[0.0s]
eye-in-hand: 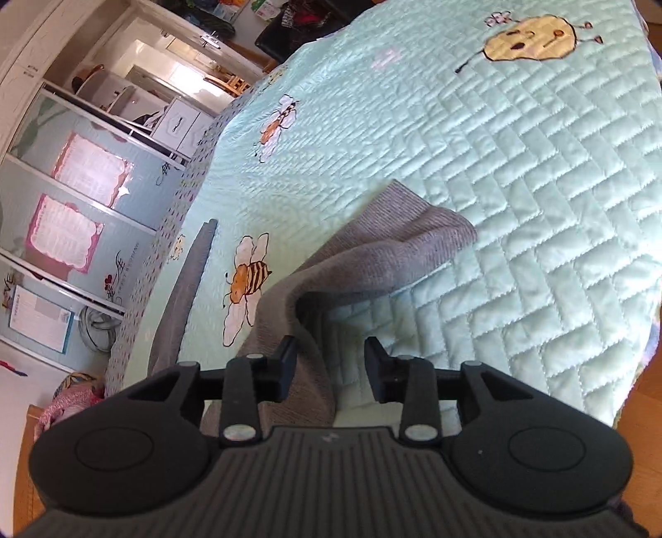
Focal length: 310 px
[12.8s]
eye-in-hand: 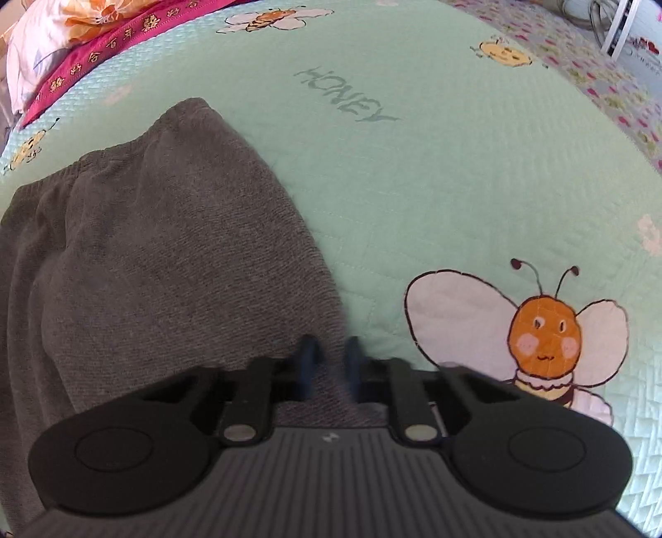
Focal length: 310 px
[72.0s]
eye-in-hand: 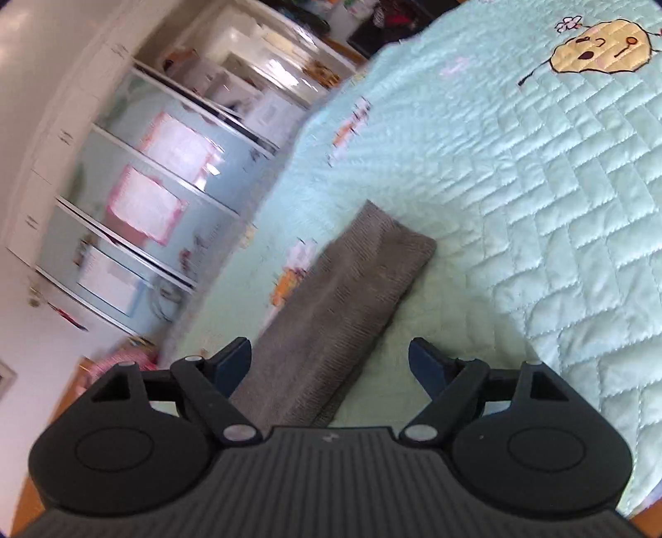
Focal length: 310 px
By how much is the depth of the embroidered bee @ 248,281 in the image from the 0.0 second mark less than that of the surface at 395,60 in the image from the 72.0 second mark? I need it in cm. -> 7.4cm
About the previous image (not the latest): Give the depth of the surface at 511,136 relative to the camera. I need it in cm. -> 23.8cm
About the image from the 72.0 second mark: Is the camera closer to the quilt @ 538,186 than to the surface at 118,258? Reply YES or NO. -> YES
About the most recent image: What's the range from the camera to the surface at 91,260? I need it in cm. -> 202.9cm
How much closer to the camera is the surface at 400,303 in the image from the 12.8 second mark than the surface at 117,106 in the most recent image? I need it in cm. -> 157.6cm
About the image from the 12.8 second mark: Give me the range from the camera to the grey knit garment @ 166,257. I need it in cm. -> 15.3cm
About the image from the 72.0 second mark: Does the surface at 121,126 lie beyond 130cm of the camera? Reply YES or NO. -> YES
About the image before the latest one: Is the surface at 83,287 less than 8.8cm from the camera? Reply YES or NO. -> NO
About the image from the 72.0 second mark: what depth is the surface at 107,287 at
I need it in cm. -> 214.4cm
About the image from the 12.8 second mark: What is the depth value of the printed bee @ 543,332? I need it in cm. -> 16.2cm
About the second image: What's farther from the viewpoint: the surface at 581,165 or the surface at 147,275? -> The surface at 581,165
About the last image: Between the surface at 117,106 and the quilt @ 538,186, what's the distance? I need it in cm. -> 275.6cm
